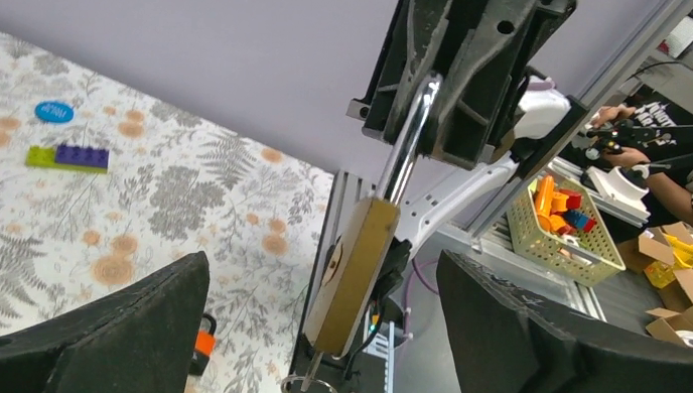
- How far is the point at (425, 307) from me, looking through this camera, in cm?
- 67.1 cm
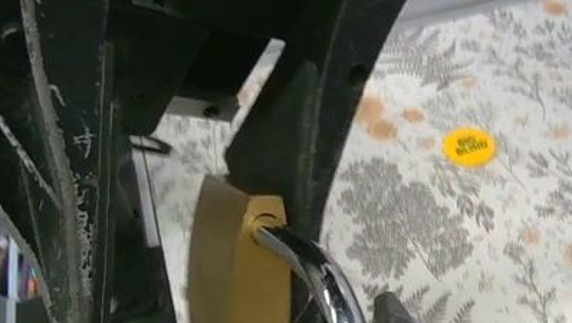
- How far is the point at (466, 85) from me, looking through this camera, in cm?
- 66.7 cm
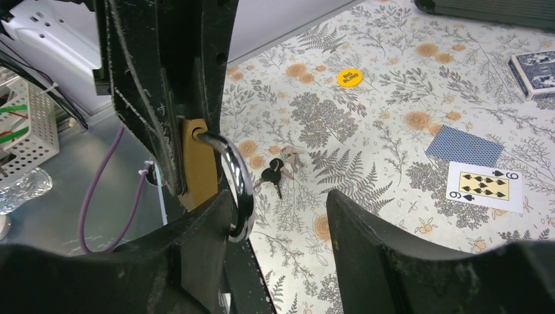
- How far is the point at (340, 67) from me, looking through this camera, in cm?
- 59.3 cm
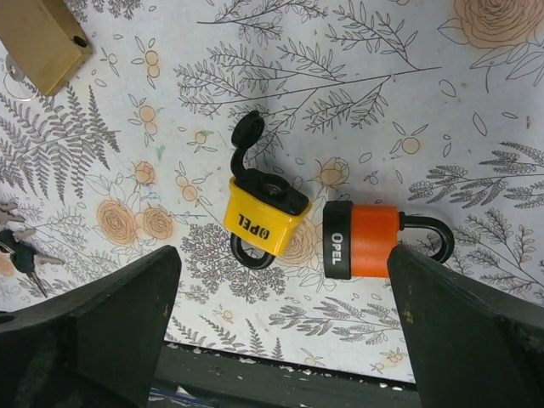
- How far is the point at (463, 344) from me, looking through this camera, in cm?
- 8.5 cm
